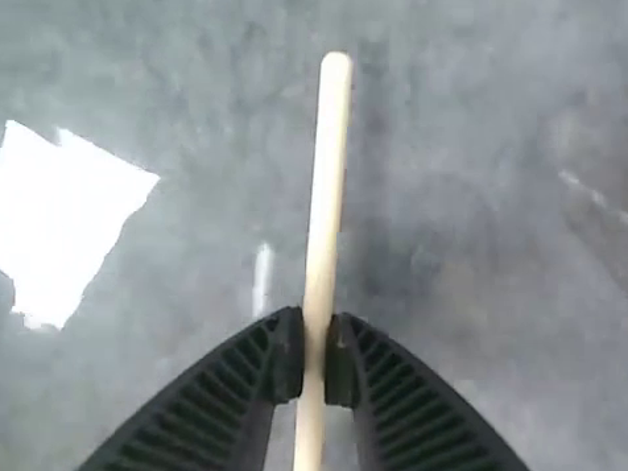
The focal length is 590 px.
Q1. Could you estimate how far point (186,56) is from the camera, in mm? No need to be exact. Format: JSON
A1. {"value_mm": 127}

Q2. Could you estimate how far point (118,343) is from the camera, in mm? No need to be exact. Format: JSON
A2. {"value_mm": 145}

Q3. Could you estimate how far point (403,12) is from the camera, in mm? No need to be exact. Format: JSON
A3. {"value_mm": 120}

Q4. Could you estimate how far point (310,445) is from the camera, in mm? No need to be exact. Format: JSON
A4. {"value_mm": 130}

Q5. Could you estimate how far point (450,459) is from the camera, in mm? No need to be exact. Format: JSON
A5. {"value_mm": 88}

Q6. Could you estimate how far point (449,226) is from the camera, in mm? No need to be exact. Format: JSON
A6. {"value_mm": 131}

